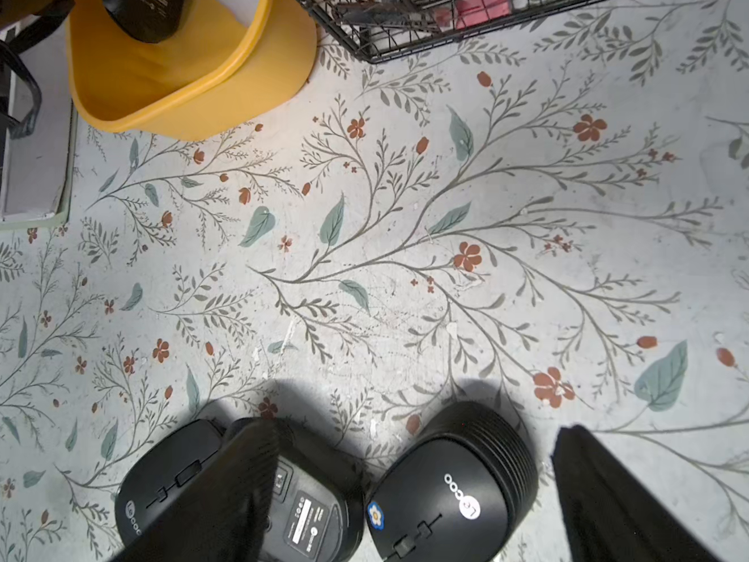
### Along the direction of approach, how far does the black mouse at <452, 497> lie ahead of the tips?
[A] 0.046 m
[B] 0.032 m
[A]

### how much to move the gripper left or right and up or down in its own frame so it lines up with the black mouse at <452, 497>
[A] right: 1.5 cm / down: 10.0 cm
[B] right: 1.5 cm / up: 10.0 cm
[A]

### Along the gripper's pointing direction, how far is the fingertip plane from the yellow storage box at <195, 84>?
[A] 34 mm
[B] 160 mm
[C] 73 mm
[B]

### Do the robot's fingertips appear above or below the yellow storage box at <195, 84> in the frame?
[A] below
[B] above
[A]

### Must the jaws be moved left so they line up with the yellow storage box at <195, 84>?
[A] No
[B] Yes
[B]

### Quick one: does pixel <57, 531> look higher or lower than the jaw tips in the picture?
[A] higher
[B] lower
[B]

